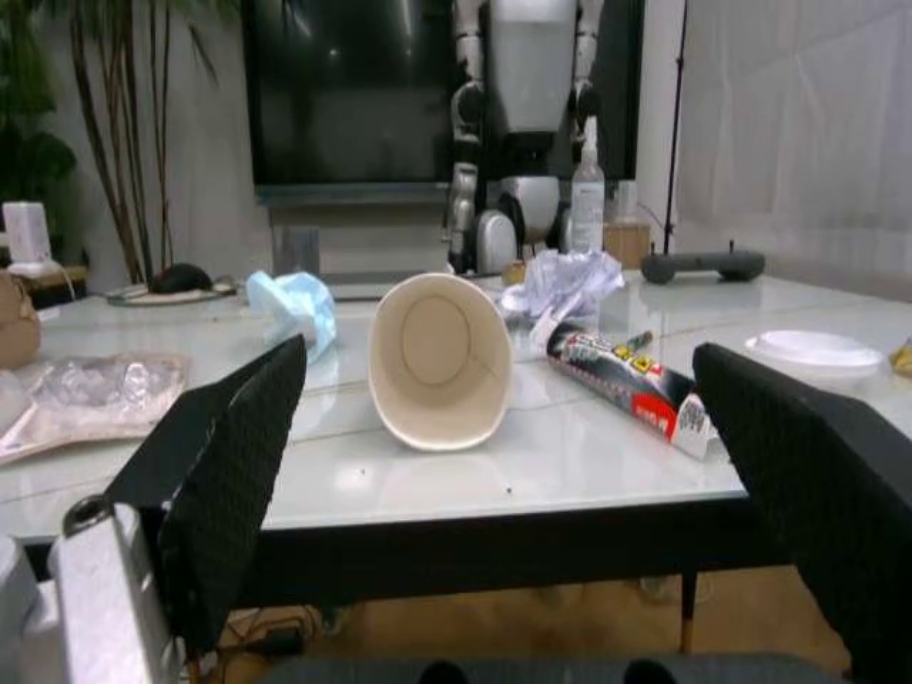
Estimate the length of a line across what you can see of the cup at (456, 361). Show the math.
Real size ≈ 9.0 cm
Endpoints: (369, 361), (510, 361)
Size in the image = 510 - 369 = 141 px
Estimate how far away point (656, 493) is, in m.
0.248
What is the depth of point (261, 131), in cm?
234.1
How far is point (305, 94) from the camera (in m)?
2.317
